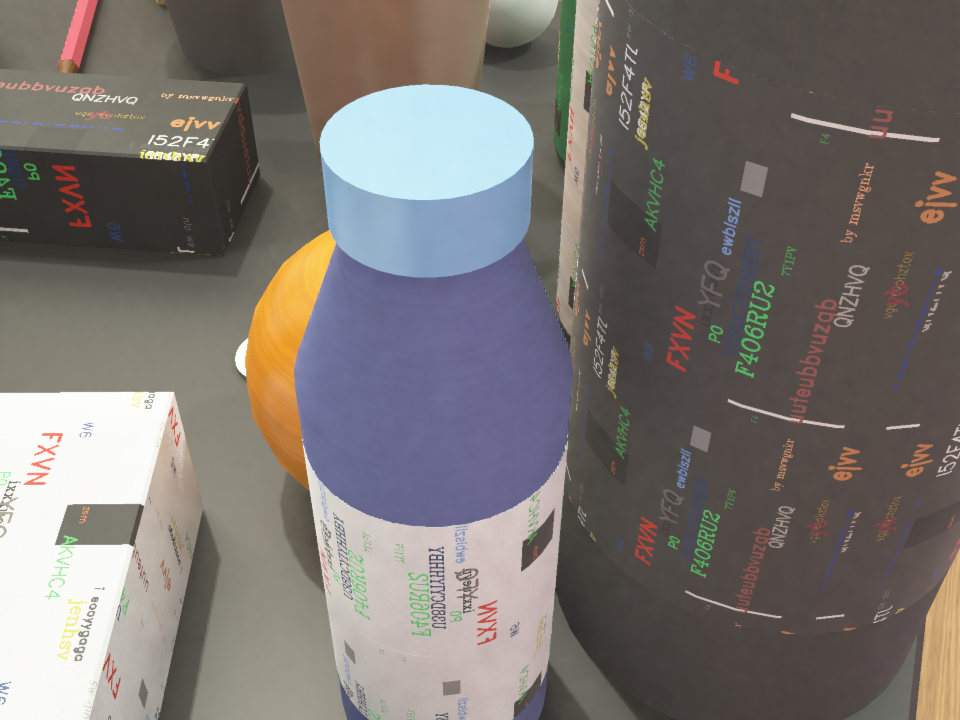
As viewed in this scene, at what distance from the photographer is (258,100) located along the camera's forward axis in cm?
44.2

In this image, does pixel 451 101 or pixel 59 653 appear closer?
pixel 451 101

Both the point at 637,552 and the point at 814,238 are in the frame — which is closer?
the point at 814,238

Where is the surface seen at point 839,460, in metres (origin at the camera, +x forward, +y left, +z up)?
(0.183, -0.059, -0.016)

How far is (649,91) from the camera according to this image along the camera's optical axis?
162 millimetres

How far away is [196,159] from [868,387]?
0.235m

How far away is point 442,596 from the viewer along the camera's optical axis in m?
0.192

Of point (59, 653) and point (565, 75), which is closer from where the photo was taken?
point (59, 653)

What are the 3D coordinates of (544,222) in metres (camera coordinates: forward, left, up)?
(0.383, -0.022, 0.047)

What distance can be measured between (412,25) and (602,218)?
160 millimetres

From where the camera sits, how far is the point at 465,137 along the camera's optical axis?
157 mm

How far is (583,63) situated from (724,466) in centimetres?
12.7

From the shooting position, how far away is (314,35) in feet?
1.094

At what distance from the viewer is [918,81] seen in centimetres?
13.7

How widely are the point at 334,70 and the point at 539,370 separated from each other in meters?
0.196

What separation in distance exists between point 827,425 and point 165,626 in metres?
0.155

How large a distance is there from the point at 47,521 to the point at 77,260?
0.155m

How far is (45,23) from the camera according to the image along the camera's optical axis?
48.8cm

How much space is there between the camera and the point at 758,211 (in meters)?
0.158

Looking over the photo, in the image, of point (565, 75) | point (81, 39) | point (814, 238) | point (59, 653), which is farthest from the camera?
point (81, 39)

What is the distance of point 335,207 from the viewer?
0.155m

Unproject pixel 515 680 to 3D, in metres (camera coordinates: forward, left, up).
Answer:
(0.221, -0.007, -0.063)

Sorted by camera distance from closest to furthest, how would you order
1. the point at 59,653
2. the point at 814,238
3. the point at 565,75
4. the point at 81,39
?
the point at 814,238 → the point at 59,653 → the point at 565,75 → the point at 81,39
